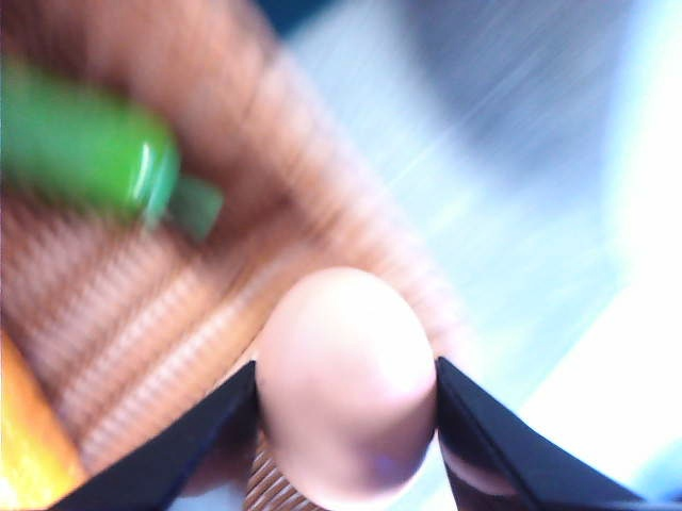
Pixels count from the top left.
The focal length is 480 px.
Between the egg near x=347, y=382 and the point at x=218, y=346, which is further from where the shot was taken? Answer in a sentence. Answer: It's the point at x=218, y=346.
What's the distance from my viewpoint to the point at x=233, y=339? Use centimeters. Tell me briefly. Answer: Estimated at 19.9 cm.
Would you say the point at x=106, y=35 or the point at x=493, y=268 is farther from the camera? Answer in a sentence. Answer: My answer is the point at x=493, y=268.
What's the distance from my viewpoint to the point at x=226, y=45? Use centimeters. Tell me briefly. Answer: Around 13.6 cm.
Report the depth value at the point at x=436, y=98. Use centimeters. Tell me briefly. Answer: Roughly 23.5 cm.
